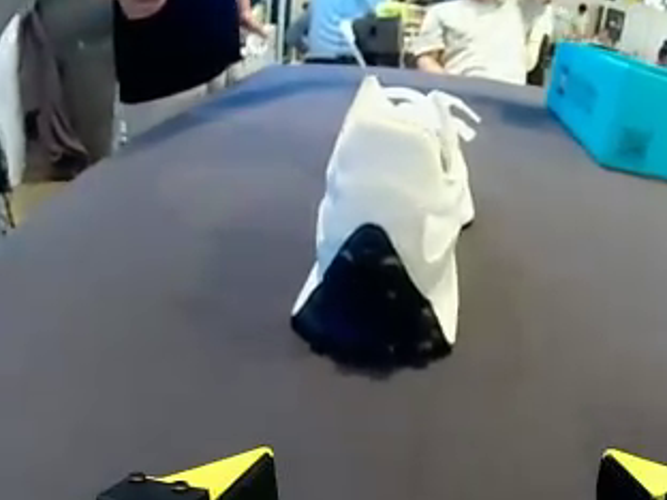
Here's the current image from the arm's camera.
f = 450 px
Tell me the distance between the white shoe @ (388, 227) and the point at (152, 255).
~21.4 cm
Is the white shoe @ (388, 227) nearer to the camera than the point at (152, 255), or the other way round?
the white shoe @ (388, 227)
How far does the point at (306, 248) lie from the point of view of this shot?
~32.9 cm
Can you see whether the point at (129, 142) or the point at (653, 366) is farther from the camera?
the point at (129, 142)
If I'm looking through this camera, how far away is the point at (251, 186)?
~42.9 cm
